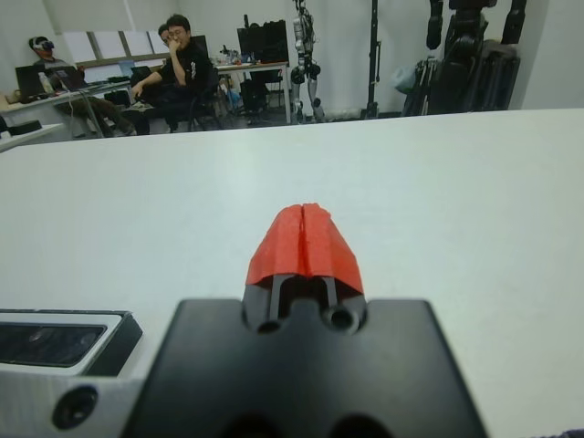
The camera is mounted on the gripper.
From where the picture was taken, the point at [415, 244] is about 0.2 m away.
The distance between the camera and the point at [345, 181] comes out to 0.4 m.
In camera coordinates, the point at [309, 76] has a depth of 2.5 m.
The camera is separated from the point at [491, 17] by 2.0 m.
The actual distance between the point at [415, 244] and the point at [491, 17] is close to 2.8 m.
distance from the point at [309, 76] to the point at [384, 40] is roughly 0.8 m
